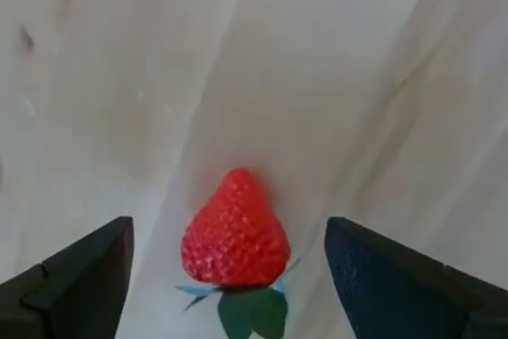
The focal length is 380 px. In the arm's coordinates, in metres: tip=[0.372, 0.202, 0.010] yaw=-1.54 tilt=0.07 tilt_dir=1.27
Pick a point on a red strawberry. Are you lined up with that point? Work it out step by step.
Red strawberry: at (235, 232)
Spot straight below the gripper: (238, 237)
Gap right in the image ≈ -0.001 m
Gap up in the image ≈ 0.006 m
Image right, in the arm's axes = (cos(yaw), sin(yaw)) = (cos(-1.54), sin(-1.54)) = (0.031, -1.000)
Image up, in the arm's axes = (-sin(yaw), cos(yaw)) = (1.000, 0.031)
Move = gap right · image right + gap up · image up = -0.001 · (0.031, -1.000) + 0.006 · (1.000, 0.031) = (0.006, 0.001) m
Goal = tip + move = (0.372, 0.202) + (0.006, 0.001) = (0.378, 0.203) m
Length of the move = √(0.006² + 0.001²) = 0.006 m
Lined up (within 0.02 m)? 0.006 < 0.02, so yes
